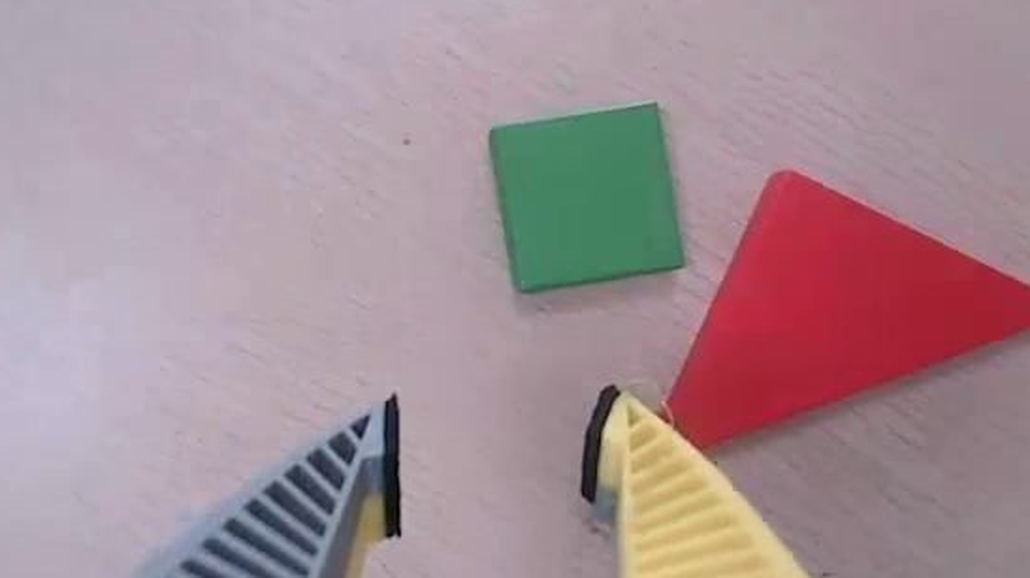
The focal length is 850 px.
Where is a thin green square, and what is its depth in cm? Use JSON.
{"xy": [588, 198], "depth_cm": 18.0}
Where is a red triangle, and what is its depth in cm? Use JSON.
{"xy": [838, 321], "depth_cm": 18.5}
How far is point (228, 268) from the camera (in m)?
0.184
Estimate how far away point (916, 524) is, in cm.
18.9
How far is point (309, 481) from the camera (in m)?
0.109
